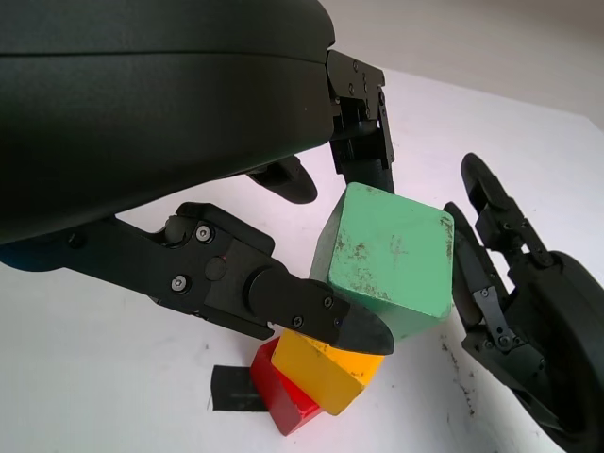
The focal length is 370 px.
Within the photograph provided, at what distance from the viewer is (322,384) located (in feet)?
0.609

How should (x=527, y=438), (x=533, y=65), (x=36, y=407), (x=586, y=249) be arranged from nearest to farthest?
1. (x=36, y=407)
2. (x=527, y=438)
3. (x=586, y=249)
4. (x=533, y=65)

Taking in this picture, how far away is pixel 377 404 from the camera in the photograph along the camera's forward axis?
26.1cm

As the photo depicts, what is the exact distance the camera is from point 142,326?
24.8 centimetres

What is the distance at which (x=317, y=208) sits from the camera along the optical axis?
0.350 m

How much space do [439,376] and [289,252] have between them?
15.3cm

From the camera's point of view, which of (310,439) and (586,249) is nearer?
(310,439)

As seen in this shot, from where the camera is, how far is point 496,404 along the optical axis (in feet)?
0.940

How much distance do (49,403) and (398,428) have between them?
220 millimetres

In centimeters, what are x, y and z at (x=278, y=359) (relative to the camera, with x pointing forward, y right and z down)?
(19.8, -1.2, 7.3)

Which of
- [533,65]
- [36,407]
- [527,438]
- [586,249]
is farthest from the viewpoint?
[533,65]

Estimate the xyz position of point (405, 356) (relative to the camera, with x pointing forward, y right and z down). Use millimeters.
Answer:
(288, 81, 104)

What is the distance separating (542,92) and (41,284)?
0.697 meters

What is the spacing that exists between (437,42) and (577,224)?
0.298 metres

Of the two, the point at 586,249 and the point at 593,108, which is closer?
the point at 586,249

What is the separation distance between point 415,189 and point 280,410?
0.892 feet

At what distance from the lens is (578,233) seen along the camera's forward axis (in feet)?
1.402

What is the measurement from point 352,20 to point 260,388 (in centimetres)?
44.0

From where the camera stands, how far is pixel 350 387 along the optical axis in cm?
17.4

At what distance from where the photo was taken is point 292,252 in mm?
317

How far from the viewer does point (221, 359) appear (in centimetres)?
25.0

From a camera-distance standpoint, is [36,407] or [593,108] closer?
[36,407]

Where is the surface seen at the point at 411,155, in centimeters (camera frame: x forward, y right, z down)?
(43.2, 12.8, -7.9)
